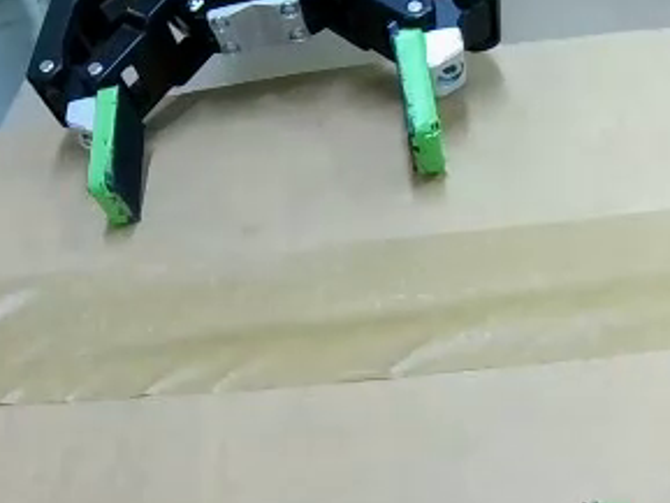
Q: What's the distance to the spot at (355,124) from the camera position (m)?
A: Maybe 0.267 m.
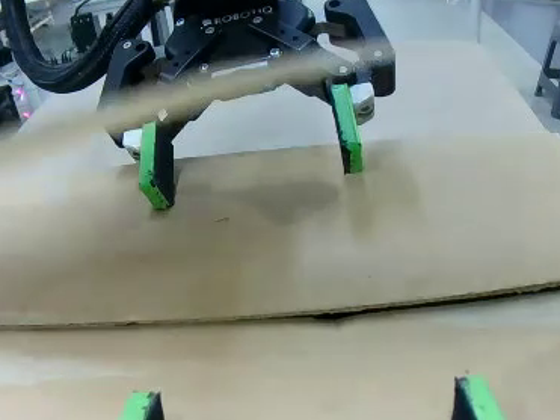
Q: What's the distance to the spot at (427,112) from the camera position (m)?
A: Maybe 0.534 m.
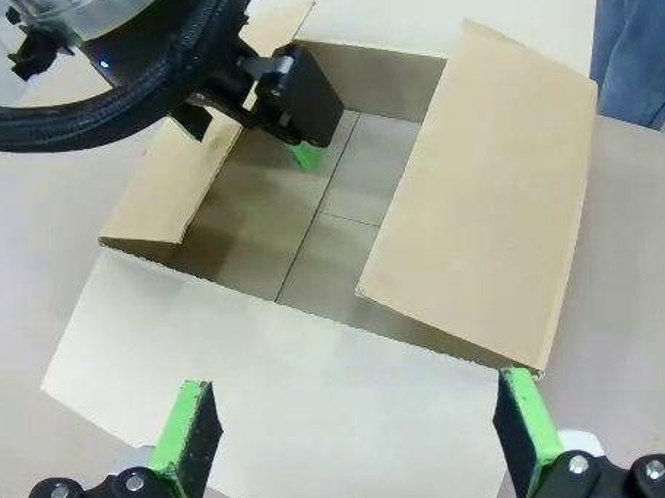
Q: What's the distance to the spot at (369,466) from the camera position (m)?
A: Maybe 0.298 m.
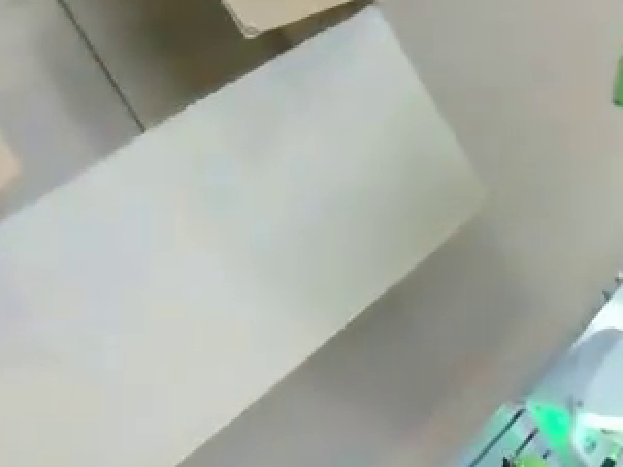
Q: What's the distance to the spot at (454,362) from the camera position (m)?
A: Maybe 0.531 m.
